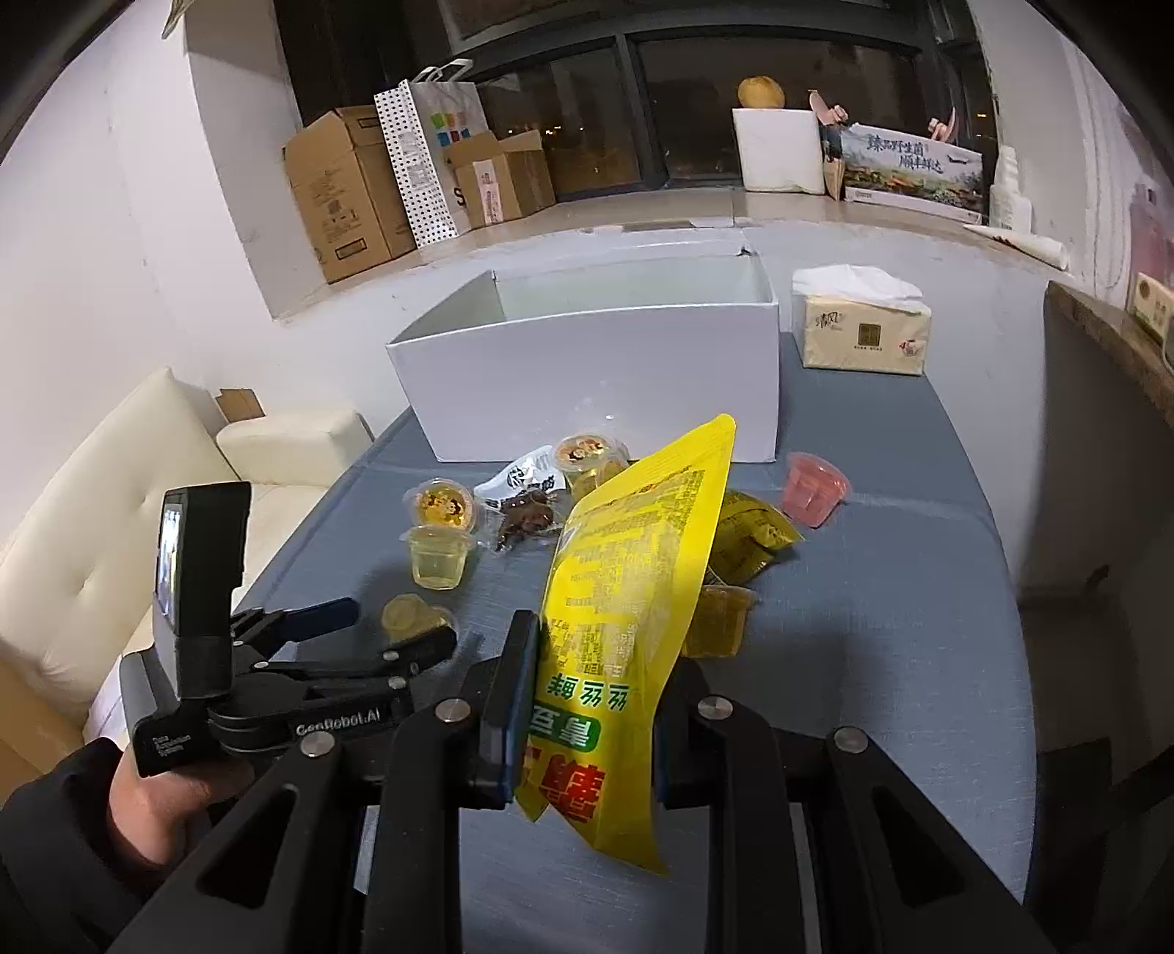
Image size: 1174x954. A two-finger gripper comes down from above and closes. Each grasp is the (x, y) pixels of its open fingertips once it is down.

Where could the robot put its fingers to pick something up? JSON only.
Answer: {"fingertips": [[404, 592], [489, 537]]}

